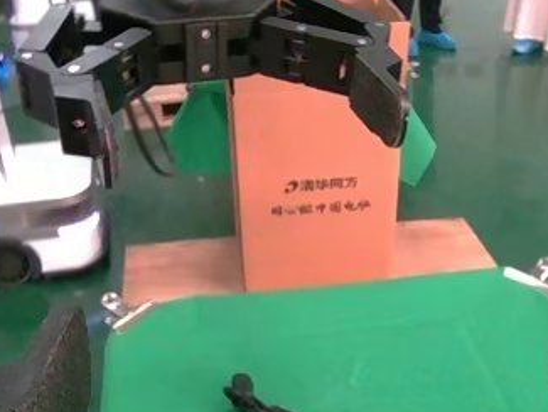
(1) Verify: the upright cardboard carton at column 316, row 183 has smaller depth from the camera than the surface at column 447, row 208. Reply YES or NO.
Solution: YES
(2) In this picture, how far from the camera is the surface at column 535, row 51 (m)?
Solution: 4.259 metres
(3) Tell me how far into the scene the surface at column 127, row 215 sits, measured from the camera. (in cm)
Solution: 257.2 centimetres
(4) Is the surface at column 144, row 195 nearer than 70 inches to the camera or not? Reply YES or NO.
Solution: NO
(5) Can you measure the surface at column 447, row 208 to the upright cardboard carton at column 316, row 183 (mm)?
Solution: 995 millimetres
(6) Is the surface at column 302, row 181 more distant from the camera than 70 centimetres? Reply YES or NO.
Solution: YES
